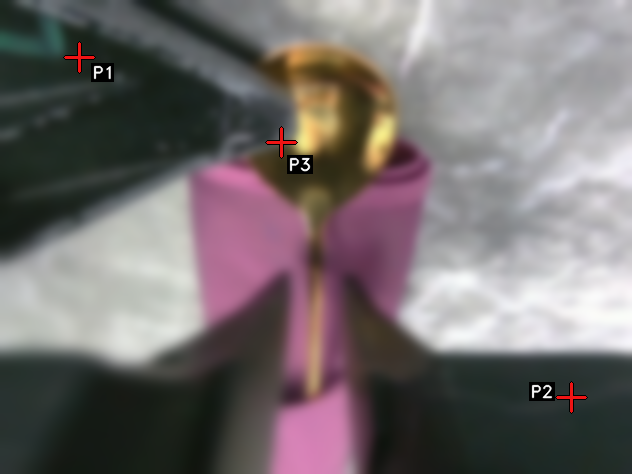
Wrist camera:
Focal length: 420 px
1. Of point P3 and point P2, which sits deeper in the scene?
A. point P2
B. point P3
B. point P3
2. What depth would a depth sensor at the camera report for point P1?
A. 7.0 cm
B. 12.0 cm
A. 7.0 cm
